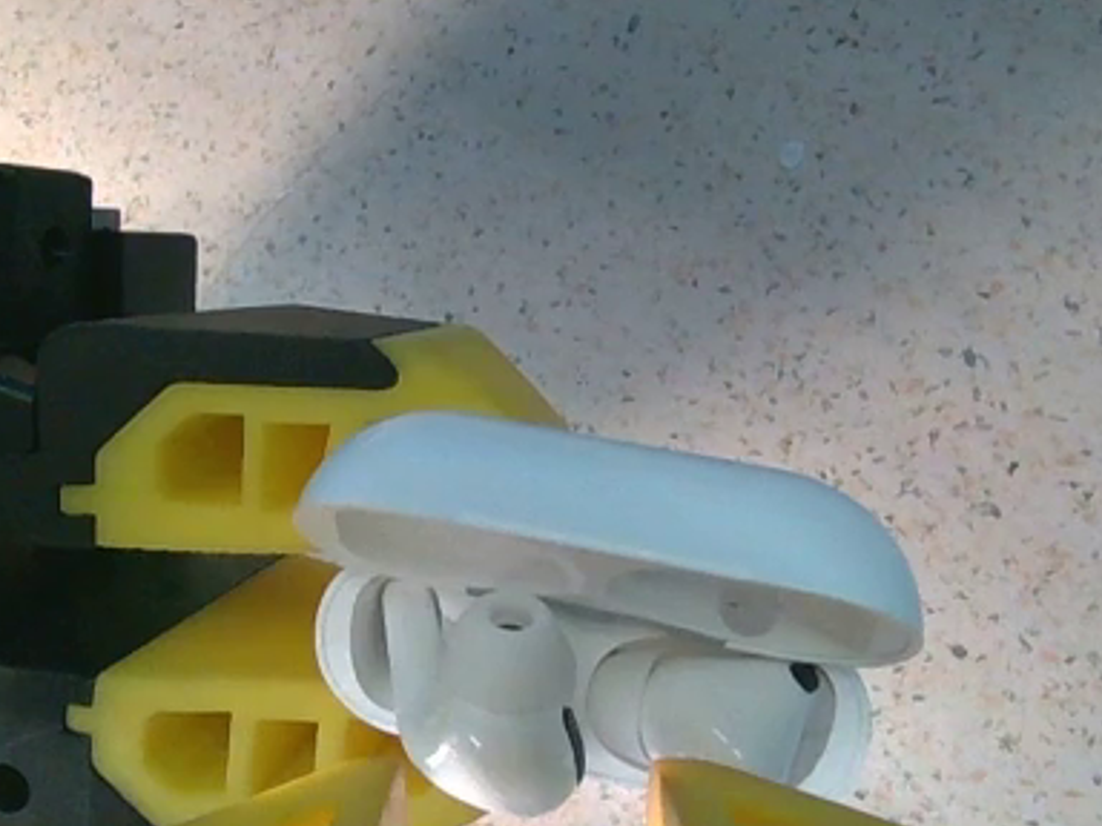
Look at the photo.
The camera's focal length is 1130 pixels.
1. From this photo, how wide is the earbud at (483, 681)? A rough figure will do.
Approx. 0.02 m.
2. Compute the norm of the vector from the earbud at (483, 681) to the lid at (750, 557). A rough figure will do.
Approx. 0.03 m.
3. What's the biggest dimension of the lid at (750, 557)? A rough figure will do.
Approx. 0.06 m.
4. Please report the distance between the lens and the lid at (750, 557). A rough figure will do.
Approx. 0.10 m.
